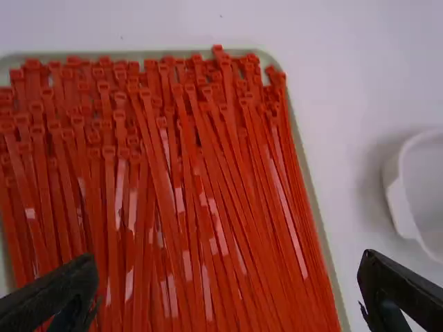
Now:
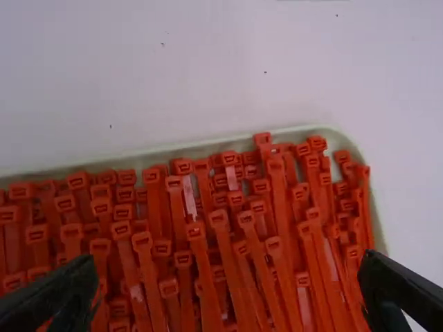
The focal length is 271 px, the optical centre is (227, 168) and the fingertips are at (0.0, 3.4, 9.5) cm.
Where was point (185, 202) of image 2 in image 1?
[170, 80]
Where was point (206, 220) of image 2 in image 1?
[183, 91]
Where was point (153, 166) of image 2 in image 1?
[150, 59]
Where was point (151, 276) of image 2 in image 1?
[151, 113]
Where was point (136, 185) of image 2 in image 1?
[140, 70]
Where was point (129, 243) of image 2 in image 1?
[137, 95]
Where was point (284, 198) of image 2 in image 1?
[230, 83]
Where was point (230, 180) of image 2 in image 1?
[197, 72]
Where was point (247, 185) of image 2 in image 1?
[208, 77]
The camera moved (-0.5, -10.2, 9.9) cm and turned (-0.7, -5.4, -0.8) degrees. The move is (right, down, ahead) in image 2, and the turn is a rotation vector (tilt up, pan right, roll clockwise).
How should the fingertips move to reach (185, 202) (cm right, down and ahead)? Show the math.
Match in image 1: (170, 80)
Lens distortion: small
Without the rotation = (170, 80) rotated by (0.7, 5.4, 0.8) degrees = (197, 77)
Disparity in y = 77 - 202 = -125 px
Pixels from centre = 77 - 168 = -91 px
Depth = (focal length * move down - pixels from centre * move ahead) / disparity = (271 * (-10.2) - (-91) * 9.9) / (-125) = (-2764.2 - (-900.9)) / (-125) = -1863.3 / (-125) = 14.9 cm
Right of the camera = (x - centre x) * depth / focal length = (185 - 227) * 14.9 / 271 = -2.3 cm
Down from the camera = (y - centre y) * depth / focal length = (202 - 168) * 14.9 / 271 = 1.9 cm
Offset = (right, down, depth) - fingertips = (-2.3, 1.9, 14.9) - (0.0, 3.4, 9.5) = (-2.3, -1.5, 5.4) cm
Between the fingers? no
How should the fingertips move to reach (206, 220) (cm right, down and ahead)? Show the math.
Match in image 1: (183, 91)
Lens distortion: small
Without the rotation = (183, 91) rotated by (0.7, 5.4, 0.8) degrees = (210, 88)
Disparity in y = 88 - 220 = -132 px
Pixels from centre = 88 - 168 = -80 px
Depth = (focal length * move down - pixels from centre * move ahead) / disparity = (271 * (-10.2) - (-80) * 9.9) / (-132) = (-2764.2 - (-792)) / (-132) = -1972.2 / (-132) = 14.9 cm
Right of the camera = (x - centre x) * depth / focal length = (206 - 227) * 14.9 / 271 = -1.2 cm
Down from the camera = (y - centre y) * depth / focal length = (220 - 168) * 14.9 / 271 = 2.9 cm
Offset = (right, down, depth) - fingertips = (-1.2, 2.9, 14.9) - (0.0, 3.4, 9.5) = (-1.2, -0.5, 5.4) cm
Between the fingers? no
